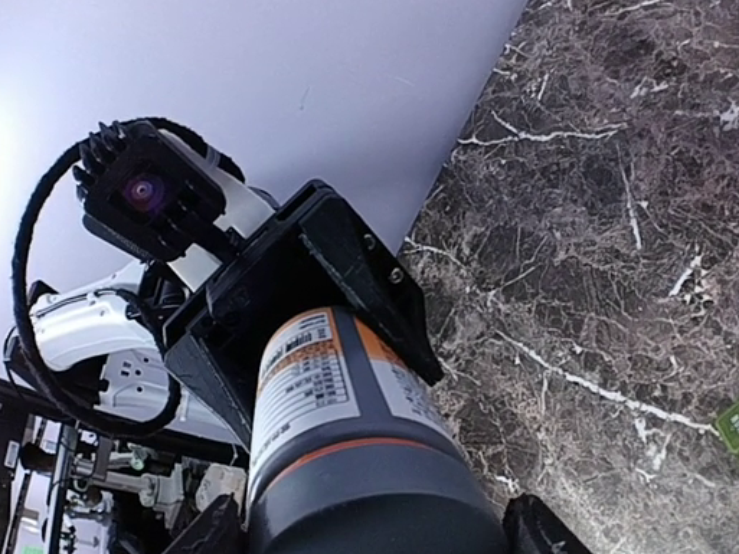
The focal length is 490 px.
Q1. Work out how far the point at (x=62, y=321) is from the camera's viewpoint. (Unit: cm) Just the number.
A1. 35.6

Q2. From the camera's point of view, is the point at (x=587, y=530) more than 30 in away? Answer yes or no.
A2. no

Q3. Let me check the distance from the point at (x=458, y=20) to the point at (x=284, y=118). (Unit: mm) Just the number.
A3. 301

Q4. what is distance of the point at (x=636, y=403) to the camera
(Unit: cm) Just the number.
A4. 33.1

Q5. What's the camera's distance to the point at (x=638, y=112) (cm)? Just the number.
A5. 40.7

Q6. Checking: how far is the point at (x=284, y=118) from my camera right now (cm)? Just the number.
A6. 64.8

